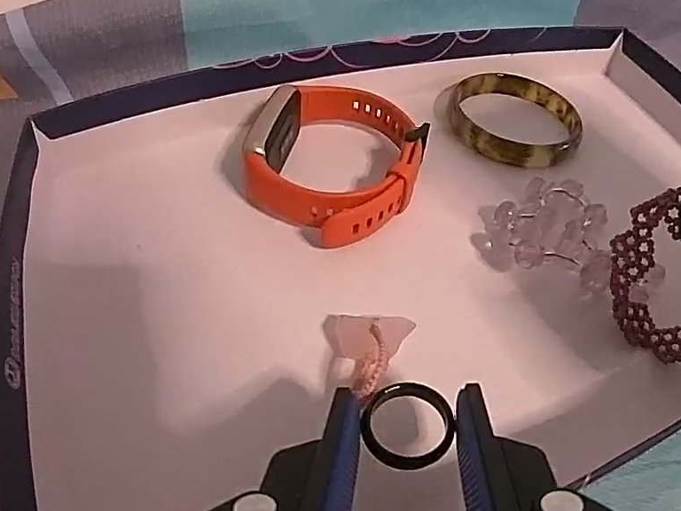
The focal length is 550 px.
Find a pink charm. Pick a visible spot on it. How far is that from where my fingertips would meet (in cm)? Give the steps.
Where the fingertips would meet: pixel (403, 406), depth ≈ 13.1 cm
Pink charm: pixel (364, 338), depth ≈ 15.5 cm
Ahead = object depth - fingertip depth = 15.5 - 13.1 = 2.4 cm
Right of the fingertips ≈ -1.1 cm
Down from the fingertips ≈ -1.4 cm
Straight-line distance = √(ahead² + right² + down²) = √(2.4² + (-1.1)² + (-1.4)²) = 3.0 cm
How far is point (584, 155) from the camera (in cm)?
23.1
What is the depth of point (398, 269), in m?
0.177
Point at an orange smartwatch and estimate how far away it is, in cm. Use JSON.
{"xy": [329, 169], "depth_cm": 20.5}
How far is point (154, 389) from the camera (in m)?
0.140
